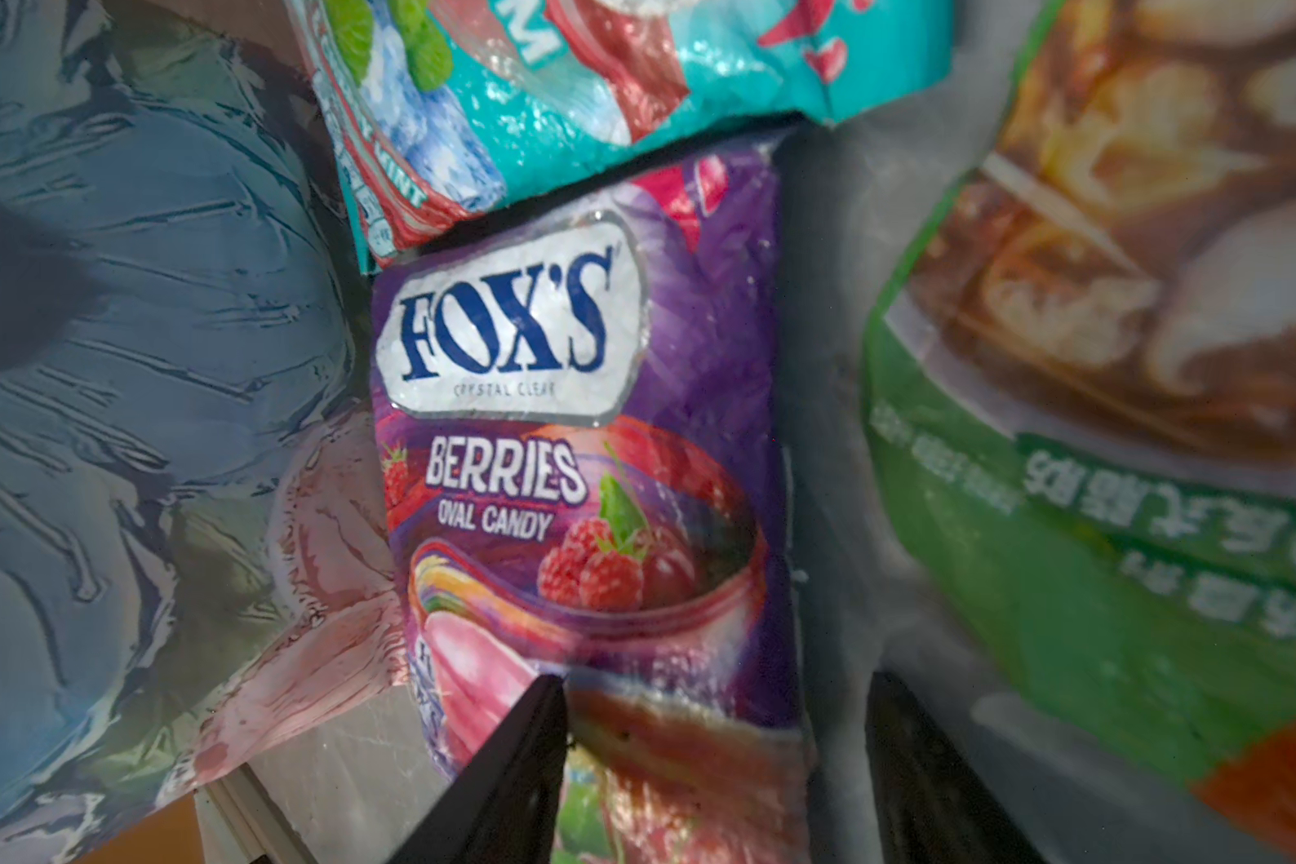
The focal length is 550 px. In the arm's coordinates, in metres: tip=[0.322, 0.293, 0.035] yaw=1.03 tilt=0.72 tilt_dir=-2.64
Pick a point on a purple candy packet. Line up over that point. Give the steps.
Purple candy packet: pixel (576, 423)
Where the gripper would land: (708, 702)
Gap right in the picture: about -0.024 m
Gap up in the picture: about 0.044 m
Picture right, in the arm's axes = (cos(yaw), sin(yaw)) = (cos(1.03), sin(1.03)) = (0.515, 0.857)
Picture up, in the arm's axes = (-sin(yaw), cos(yaw)) = (-0.857, 0.515)
Move = gap right * picture right + gap up * picture up = -0.024 * (0.515, 0.857) + 0.044 * (-0.857, 0.515) = (-0.050, 0.002) m
Goal = tip + move = (0.322, 0.293) + (-0.050, 0.002) = (0.272, 0.295) m
Distance to move = sqrt((-0.050)^2 + 0.002^2) = 0.050 m
Lined up already (within 0.02 m)? 0.050 >= 0.02, so no
